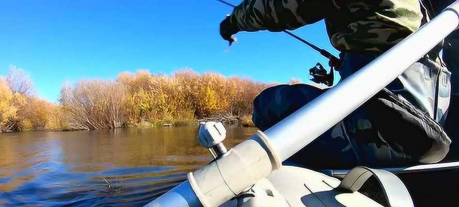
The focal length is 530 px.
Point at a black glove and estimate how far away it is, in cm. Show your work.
Position in the image: (228, 30)
Edge pixels: (226, 16), (231, 44)
Size in pixels = sqrt((231 - 226)**2 + (44 - 16)**2) = 28 px
True size ~ 10.7 cm
Depth = focal length * true size / size in pixels = 530 * 10.7 / 28 = 202.5 cm
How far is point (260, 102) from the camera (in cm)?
171.1
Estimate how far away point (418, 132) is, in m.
1.414
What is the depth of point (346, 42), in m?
1.540
